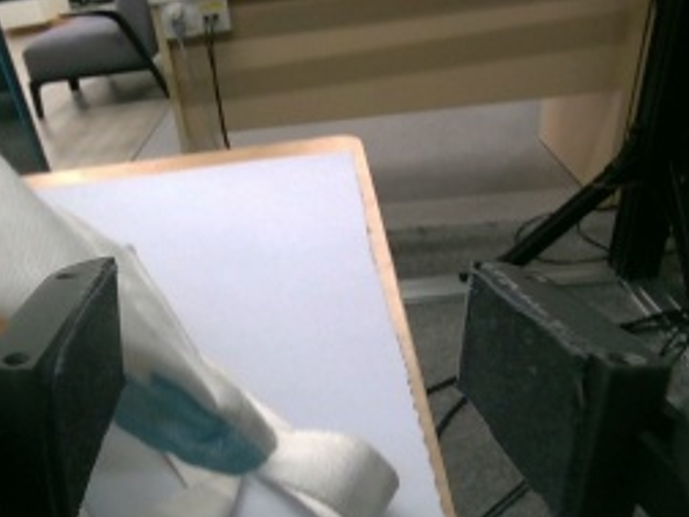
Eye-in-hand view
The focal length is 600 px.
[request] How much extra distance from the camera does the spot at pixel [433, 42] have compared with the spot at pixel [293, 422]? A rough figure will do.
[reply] About 133 cm.
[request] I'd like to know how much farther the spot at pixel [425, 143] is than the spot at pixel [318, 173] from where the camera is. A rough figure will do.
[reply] Just about 191 cm.
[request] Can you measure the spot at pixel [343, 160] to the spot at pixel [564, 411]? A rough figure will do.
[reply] About 40 cm apart.
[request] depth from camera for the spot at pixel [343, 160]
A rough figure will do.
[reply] Approximately 47 cm.
